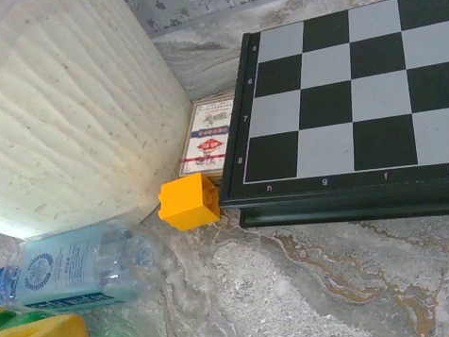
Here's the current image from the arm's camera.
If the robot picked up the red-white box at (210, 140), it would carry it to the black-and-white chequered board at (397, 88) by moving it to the right in the frame.
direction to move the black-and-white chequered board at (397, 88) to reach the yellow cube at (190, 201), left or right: left
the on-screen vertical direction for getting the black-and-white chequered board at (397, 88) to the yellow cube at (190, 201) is down
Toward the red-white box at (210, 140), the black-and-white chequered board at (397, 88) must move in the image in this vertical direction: down.
